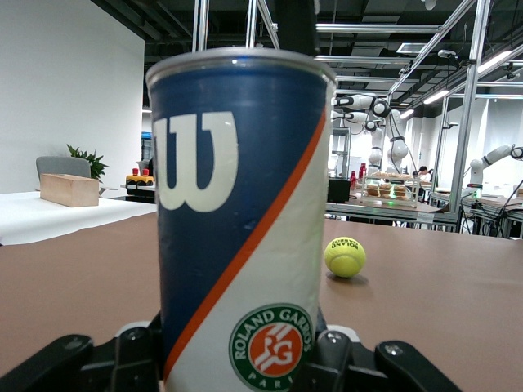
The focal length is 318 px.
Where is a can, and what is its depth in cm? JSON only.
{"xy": [237, 220], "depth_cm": 9.5}
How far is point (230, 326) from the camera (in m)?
0.099
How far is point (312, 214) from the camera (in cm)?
10.3
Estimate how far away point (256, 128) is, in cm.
9.1
